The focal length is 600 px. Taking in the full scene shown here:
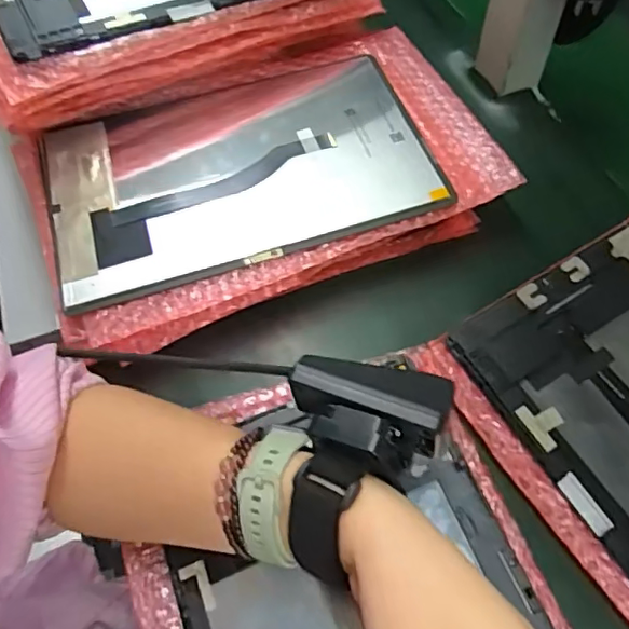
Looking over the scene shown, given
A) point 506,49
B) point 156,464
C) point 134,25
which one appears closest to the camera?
point 156,464

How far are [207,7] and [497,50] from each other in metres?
0.221

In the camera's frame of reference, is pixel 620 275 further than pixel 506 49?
No

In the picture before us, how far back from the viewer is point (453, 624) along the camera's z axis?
21.3 cm

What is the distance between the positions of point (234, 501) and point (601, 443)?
0.200 meters

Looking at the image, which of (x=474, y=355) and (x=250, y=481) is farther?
(x=474, y=355)

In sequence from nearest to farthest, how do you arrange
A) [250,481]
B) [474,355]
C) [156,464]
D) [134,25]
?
[250,481], [156,464], [474,355], [134,25]

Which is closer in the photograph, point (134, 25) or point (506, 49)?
point (134, 25)

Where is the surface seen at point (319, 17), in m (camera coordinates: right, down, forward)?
(0.006, -0.224, 0.439)

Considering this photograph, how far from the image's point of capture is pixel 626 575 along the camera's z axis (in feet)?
0.976

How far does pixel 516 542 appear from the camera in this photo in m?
0.317

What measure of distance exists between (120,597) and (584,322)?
0.407 metres

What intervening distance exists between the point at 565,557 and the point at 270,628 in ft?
0.498

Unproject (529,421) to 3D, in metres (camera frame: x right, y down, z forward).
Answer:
(0.122, 0.058, 0.334)

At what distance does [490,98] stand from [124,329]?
336 mm

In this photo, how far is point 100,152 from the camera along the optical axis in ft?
1.367

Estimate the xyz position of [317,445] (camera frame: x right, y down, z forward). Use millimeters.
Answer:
(3, 52, 255)

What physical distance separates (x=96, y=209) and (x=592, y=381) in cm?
32.2

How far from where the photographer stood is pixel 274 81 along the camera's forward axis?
461 mm

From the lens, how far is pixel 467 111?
421 millimetres

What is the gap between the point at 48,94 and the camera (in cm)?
38.7

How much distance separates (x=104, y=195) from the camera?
39.7cm

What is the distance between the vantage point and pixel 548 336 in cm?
35.7
